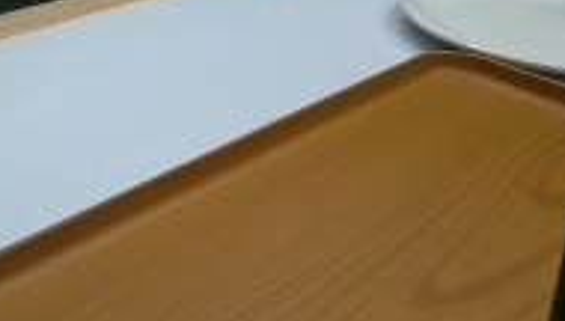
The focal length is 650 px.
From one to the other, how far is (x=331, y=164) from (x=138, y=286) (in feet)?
0.43

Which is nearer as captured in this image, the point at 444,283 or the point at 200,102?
the point at 444,283

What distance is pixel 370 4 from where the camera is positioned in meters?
0.56

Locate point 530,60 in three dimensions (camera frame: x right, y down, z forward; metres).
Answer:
(0.154, -0.063, 0.444)

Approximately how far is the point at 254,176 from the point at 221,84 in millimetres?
108

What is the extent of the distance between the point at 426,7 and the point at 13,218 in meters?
0.37

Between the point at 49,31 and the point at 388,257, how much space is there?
1.040 ft

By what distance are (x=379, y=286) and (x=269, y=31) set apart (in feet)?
0.91

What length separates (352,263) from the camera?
282 millimetres

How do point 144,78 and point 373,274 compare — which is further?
point 144,78

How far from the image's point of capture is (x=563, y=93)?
41.6 cm

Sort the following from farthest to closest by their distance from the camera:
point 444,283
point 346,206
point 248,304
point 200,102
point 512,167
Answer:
point 200,102 → point 512,167 → point 346,206 → point 444,283 → point 248,304

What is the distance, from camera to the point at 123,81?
16.13 inches

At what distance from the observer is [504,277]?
0.932 ft

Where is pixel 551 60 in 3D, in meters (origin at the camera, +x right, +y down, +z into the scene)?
(0.168, -0.063, 0.449)

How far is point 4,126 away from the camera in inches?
13.77

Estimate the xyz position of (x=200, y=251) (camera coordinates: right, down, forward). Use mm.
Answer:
(-36, 39, 277)

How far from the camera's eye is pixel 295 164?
0.34 metres

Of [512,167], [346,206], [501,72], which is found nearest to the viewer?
[346,206]

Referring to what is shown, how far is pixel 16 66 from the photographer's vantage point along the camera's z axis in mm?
413

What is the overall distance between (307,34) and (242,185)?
0.695 feet

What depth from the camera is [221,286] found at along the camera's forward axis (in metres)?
0.26
